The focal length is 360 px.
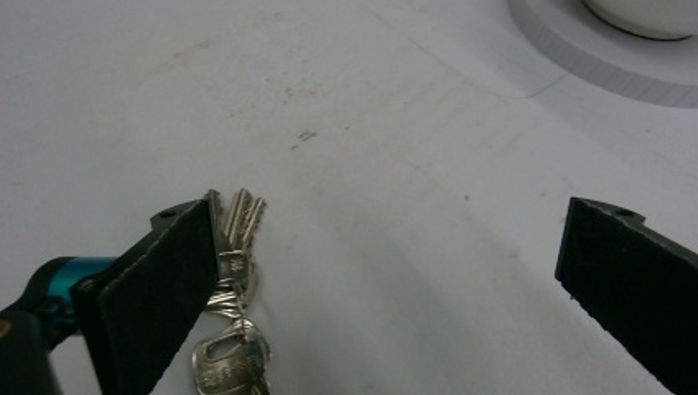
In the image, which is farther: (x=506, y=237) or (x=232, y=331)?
(x=506, y=237)

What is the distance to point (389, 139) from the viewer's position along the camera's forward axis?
7.24 inches

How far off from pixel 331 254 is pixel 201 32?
0.559ft

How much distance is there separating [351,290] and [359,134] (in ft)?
0.27

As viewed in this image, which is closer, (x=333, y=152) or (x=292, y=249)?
(x=292, y=249)

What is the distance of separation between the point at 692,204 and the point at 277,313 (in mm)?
200

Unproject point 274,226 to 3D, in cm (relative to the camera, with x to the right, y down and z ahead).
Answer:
(-3.2, 1.3, 15.5)

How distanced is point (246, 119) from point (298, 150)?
0.04 meters

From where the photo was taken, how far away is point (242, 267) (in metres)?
0.14

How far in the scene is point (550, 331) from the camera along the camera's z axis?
0.447ft

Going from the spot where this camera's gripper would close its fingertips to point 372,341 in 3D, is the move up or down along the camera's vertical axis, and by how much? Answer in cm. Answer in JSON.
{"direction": "down", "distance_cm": 4.7}

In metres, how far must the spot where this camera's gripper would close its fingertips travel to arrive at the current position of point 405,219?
0.05

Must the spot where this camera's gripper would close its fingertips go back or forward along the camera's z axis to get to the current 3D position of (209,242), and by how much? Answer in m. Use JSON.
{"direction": "back", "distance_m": 0.024}

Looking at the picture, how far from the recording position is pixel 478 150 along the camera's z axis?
183 mm

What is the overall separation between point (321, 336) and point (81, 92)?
0.597 ft

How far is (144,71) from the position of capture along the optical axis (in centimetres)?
20.2

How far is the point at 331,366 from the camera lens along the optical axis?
0.415 ft

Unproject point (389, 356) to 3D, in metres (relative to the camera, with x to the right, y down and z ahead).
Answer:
(0.015, 0.058, 0.129)

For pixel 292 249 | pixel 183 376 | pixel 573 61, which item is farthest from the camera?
pixel 573 61

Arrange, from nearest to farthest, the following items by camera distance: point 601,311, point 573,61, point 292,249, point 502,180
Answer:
point 601,311 → point 292,249 → point 502,180 → point 573,61

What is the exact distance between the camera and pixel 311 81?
20.4 cm

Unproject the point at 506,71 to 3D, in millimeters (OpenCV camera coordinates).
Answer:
(96, -76, 217)

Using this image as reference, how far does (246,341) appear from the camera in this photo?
5.06 inches

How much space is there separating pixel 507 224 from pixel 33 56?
0.27 m

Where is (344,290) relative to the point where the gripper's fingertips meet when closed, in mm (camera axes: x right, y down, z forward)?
(-10, 30, 29)

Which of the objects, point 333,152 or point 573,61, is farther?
point 573,61

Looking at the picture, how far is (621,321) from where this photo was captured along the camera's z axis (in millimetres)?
77
